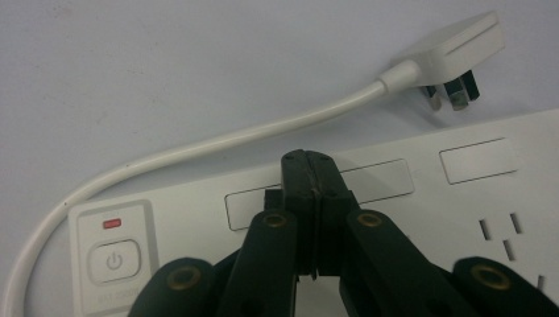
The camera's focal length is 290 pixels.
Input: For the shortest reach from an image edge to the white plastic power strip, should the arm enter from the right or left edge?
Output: Right.
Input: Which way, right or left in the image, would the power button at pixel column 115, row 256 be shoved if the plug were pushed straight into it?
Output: Left.
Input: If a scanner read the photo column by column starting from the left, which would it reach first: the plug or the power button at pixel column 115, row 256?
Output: The power button.
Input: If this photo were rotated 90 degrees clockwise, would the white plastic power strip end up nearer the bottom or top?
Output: Bottom.
